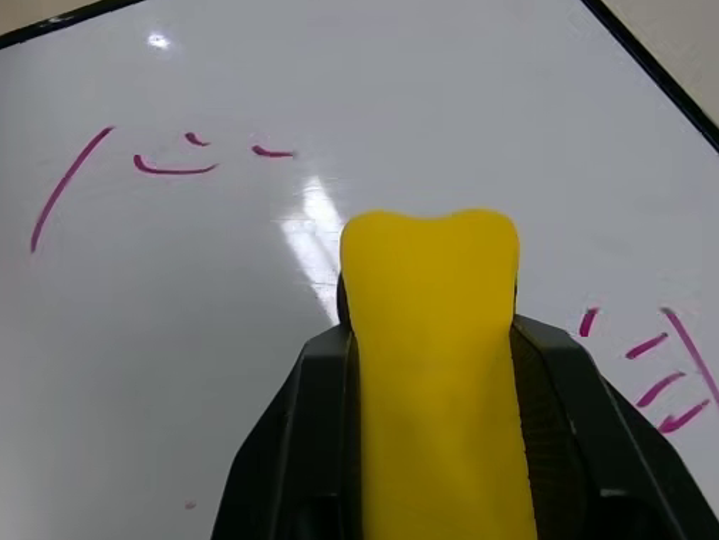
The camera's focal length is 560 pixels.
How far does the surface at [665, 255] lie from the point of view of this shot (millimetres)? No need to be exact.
About 129 mm.
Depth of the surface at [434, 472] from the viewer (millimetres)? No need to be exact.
Roughly 80 mm from the viewpoint.
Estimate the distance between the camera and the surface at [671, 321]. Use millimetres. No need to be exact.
Approximately 122 mm.
